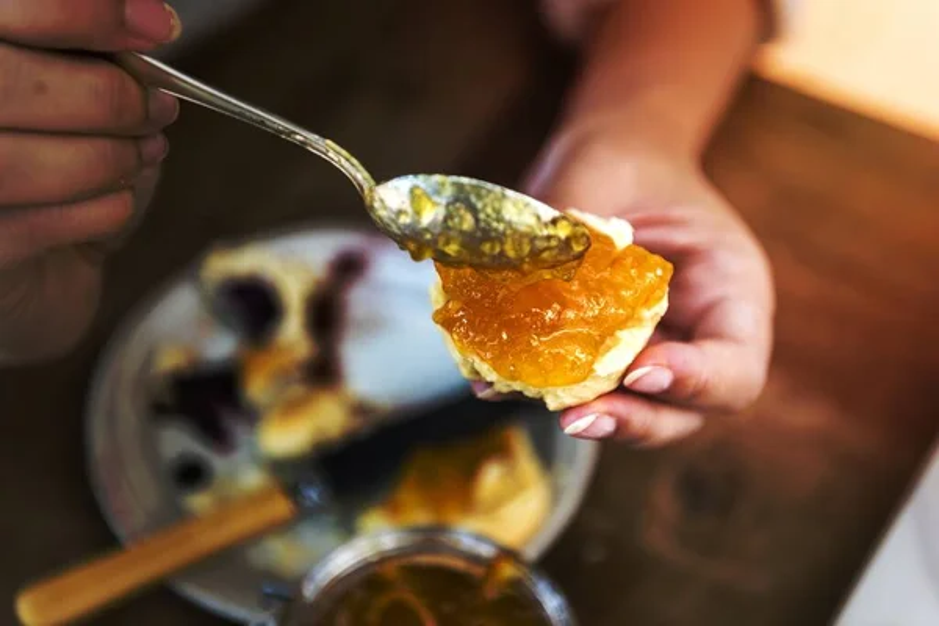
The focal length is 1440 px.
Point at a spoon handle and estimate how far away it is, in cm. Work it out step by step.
Position in the image: (240, 111)
Edges: (115, 55), (374, 183)
Size in pixels = √((374 - 115)² + (183 - 55)²) = 289 px
True size ≈ 8.0 cm
Depth = focal length × true size / size in pixels = 1440 × 8.0 / 289 = 39.9 cm
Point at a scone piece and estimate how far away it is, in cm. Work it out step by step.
Position in the image: (556, 320)
Edges: (449, 348), (665, 291)
Size in pixels = √((665 - 449)² + (348 - 291)²) = 223 px
True size ≈ 6.3 cm
Depth = focal length × true size / size in pixels = 1440 × 6.3 / 223 = 40.7 cm
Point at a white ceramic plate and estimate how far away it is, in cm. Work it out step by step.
Position in the image: (370, 368)
Edges: (88, 453), (543, 410)
Size in pixels = √((543 - 88)² + (453 - 410)²) = 457 px
True size ≈ 16.4 cm
Depth = focal length × true size / size in pixels = 1440 × 16.4 / 457 = 51.7 cm
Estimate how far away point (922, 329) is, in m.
0.52
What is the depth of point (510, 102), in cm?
60.0
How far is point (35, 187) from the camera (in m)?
0.40
